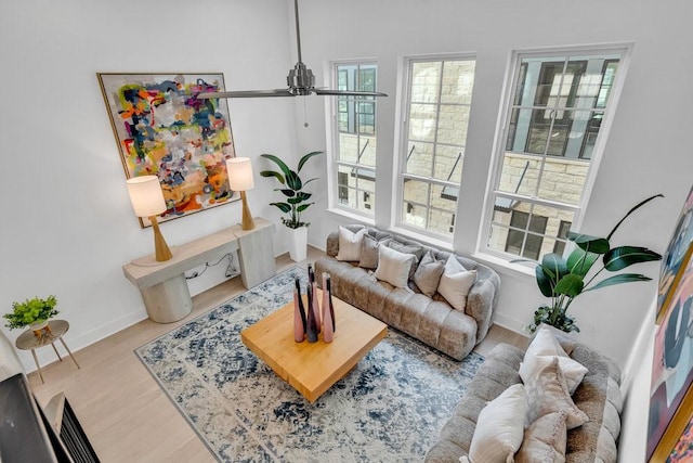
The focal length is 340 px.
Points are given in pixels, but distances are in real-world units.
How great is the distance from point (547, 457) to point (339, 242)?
2755 mm

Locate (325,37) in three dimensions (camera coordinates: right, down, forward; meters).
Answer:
(-0.24, -2.17, 3.80)

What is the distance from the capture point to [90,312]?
10.8ft

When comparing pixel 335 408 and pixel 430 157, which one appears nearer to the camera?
pixel 335 408

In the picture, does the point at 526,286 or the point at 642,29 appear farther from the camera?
the point at 526,286

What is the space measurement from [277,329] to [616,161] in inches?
114

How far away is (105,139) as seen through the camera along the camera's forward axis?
3037 millimetres

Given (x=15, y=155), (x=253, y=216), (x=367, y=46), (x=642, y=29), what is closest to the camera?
(x=642, y=29)

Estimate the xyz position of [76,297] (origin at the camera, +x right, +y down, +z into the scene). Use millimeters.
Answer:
(-2531, 619, 3182)

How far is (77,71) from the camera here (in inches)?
109

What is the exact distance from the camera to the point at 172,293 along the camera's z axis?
3.48m

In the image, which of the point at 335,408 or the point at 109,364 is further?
the point at 109,364

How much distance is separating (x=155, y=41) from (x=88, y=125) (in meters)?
0.98

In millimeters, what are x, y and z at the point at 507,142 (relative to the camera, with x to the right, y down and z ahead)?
(1433, -791, 3027)

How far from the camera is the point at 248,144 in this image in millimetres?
4113

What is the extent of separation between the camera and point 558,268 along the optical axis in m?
2.50

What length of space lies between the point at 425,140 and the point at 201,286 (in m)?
3.07

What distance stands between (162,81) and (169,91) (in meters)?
0.10

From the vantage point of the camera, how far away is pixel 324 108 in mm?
4168

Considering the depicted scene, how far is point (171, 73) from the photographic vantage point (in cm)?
329

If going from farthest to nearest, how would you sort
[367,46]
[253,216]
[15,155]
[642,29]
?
[253,216], [367,46], [15,155], [642,29]

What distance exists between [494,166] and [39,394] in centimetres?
439

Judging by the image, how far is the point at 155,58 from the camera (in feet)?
10.4
